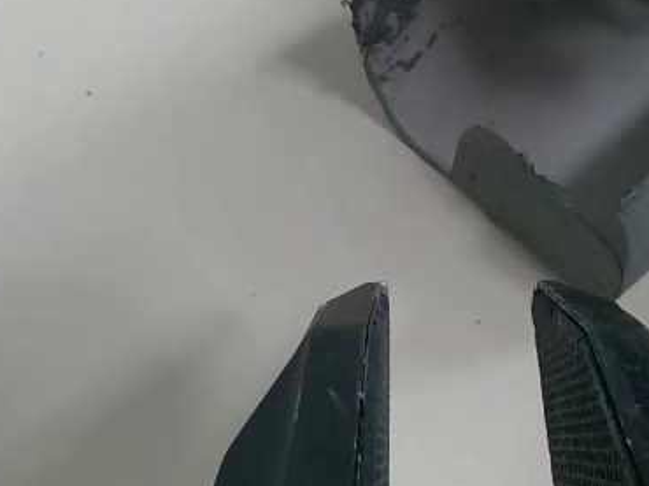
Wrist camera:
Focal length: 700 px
Prompt: Could you work out the distance between the surface at (451, 51) and the surface at (521, 125) in centimeters? Round it.
Response: About 3 cm.

Prompt: Could you work out the distance between the surface at (523, 97) and the surface at (614, 378) in centimeters? Round it.
Response: About 14 cm.

Prompt: Could you work out the distance between the surface at (351, 302) and the surface at (292, 144) in centimeters? Round it.
Response: About 11 cm.

Prompt: What's the camera's distance to the surface at (381, 293) in centimeters? Round it.
Response: About 10 cm.

Prompt: please estimate depth for the surface at (451, 51)
Answer in centimeters. Round it.
Response: About 20 cm.

Prompt: Which sits further from the lens, the surface at (292, 144) or the surface at (614, 378)?
Response: The surface at (292, 144).

Prompt: Distance from camera to the surface at (523, 97): does it exceed 50 cm? Write 1 for yes and 0 for no.
Response: 0

